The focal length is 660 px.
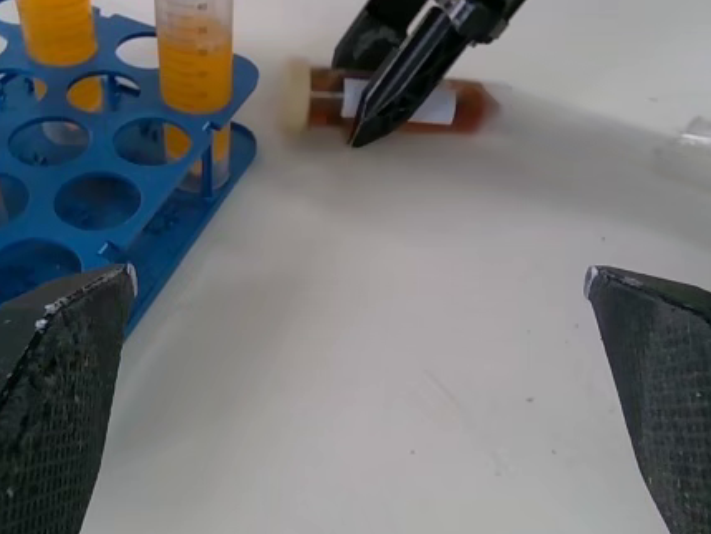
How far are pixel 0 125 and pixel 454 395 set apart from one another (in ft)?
0.63

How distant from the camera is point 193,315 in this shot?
239 mm

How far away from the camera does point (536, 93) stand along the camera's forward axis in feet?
1.24

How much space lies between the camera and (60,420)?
70mm

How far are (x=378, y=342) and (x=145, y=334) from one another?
8.5 centimetres

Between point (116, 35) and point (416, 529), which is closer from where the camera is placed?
point (416, 529)

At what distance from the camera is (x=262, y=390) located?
0.22 meters

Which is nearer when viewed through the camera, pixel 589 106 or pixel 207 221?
pixel 207 221

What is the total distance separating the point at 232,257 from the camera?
261mm

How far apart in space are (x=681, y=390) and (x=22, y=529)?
0.244 ft

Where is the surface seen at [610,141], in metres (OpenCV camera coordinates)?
(0.137, -0.068, 0.363)

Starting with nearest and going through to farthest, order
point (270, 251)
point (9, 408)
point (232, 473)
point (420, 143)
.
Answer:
point (9, 408) < point (232, 473) < point (270, 251) < point (420, 143)

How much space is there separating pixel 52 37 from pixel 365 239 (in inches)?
5.92

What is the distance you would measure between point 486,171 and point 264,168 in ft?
0.35

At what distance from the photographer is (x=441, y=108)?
31.2 cm

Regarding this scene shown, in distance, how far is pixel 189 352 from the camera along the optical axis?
8.98 inches

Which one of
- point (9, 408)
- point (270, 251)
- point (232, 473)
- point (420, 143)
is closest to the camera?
point (9, 408)

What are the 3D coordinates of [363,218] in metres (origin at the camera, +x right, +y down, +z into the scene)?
(0.003, -0.022, 0.287)

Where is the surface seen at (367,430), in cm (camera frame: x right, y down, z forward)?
(0.4, 5.4, 22.2)

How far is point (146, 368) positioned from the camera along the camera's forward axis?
22.1 centimetres

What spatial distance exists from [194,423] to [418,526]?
0.08 metres

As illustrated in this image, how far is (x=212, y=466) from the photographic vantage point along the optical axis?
202 mm

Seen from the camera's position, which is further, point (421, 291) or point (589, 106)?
point (589, 106)
